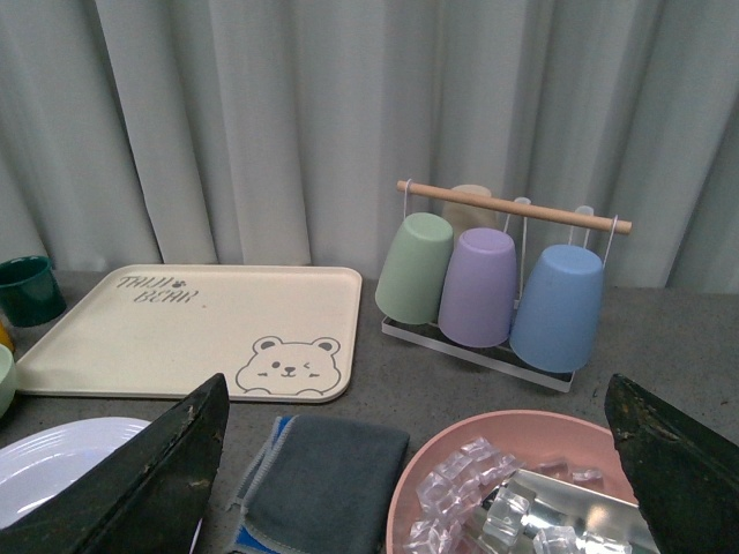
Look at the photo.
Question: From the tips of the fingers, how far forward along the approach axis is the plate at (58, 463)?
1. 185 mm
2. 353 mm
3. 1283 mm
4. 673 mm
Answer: 1. 185 mm

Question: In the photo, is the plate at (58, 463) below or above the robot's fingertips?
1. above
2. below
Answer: 2. below

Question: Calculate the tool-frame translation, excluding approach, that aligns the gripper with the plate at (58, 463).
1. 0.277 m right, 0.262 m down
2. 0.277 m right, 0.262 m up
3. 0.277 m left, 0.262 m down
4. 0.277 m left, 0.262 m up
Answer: 3. 0.277 m left, 0.262 m down

